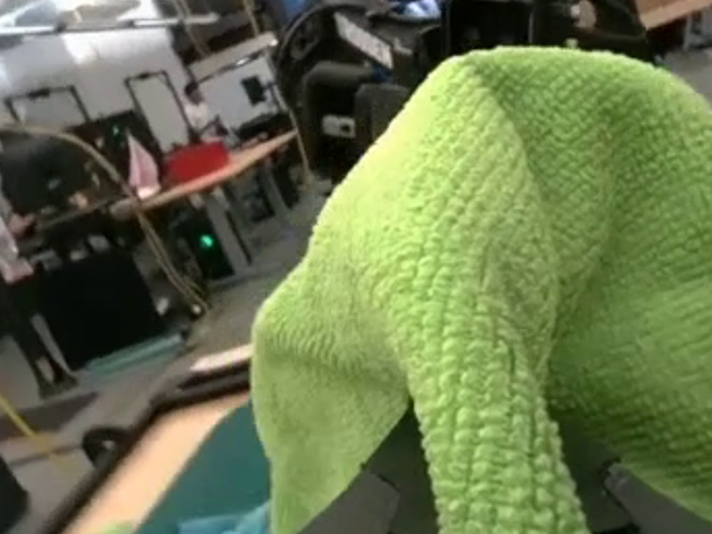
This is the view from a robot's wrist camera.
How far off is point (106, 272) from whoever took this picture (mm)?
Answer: 4530
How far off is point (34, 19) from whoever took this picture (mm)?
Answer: 5195
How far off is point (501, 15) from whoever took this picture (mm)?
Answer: 341
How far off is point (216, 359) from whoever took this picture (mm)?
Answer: 1089
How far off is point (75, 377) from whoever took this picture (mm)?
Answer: 4613
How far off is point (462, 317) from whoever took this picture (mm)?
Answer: 84
